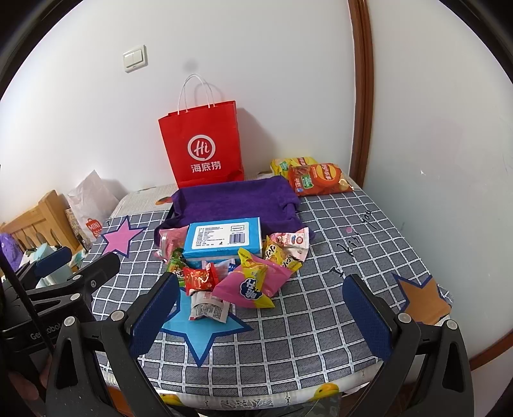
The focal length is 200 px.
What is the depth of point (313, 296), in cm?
32.6
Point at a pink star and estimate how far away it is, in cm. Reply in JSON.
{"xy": [118, 239], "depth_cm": 47.5}
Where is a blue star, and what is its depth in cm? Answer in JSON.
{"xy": [198, 333], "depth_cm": 27.9}
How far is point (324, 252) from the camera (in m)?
0.402
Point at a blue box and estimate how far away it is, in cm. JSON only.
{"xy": [214, 242], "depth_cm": 37.4}
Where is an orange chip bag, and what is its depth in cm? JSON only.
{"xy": [317, 178], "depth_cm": 56.4}
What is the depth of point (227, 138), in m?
0.534
